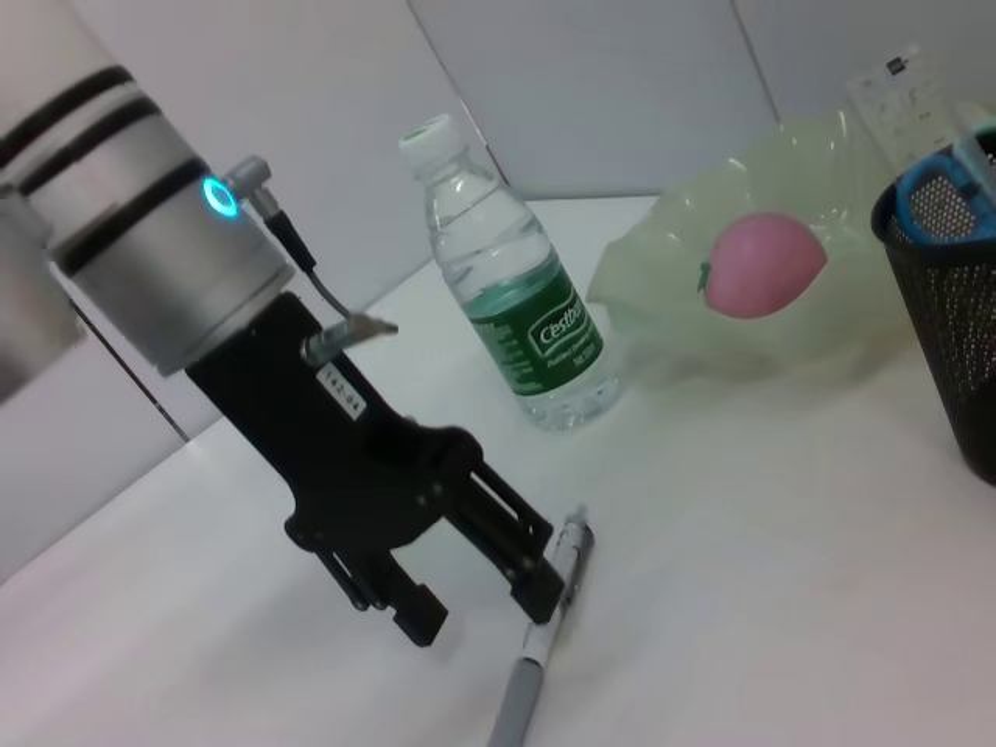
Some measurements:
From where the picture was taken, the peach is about 18 inches away.
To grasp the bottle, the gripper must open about 2 inches.
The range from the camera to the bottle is 19 inches.
